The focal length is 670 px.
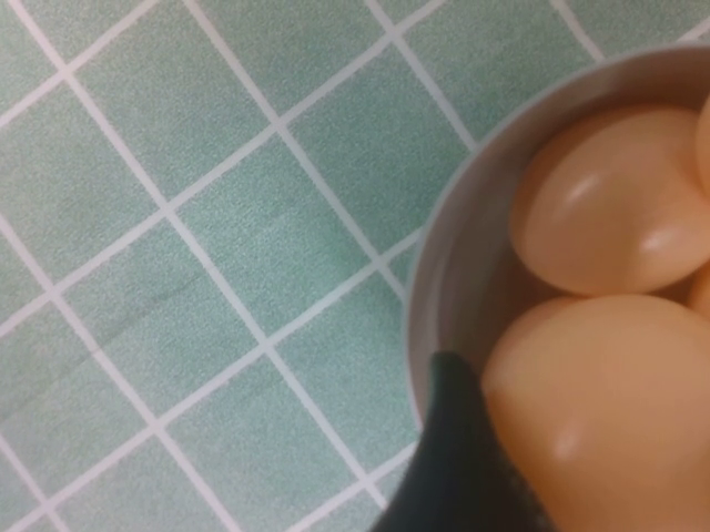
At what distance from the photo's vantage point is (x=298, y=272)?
18.8 centimetres

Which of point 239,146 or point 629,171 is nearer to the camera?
point 629,171

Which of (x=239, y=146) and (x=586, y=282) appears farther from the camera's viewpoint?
(x=239, y=146)

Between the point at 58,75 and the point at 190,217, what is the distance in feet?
0.179

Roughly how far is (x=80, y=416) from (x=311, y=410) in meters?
0.067

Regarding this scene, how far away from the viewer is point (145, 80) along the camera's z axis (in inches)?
7.42

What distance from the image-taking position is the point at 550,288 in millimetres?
175

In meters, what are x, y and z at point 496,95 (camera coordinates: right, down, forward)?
(0.041, -0.048, 0.181)

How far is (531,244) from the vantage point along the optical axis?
15.2 centimetres

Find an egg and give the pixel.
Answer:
(610, 421)

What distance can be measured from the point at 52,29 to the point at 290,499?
5.87 inches

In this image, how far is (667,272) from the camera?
0.143 metres

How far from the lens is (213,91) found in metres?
0.187

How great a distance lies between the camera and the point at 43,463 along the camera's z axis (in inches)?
7.73

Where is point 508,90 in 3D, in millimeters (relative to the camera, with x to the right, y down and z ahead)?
(44, -49, 181)

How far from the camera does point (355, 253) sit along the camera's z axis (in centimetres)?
18.7

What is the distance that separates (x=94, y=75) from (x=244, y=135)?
0.149ft
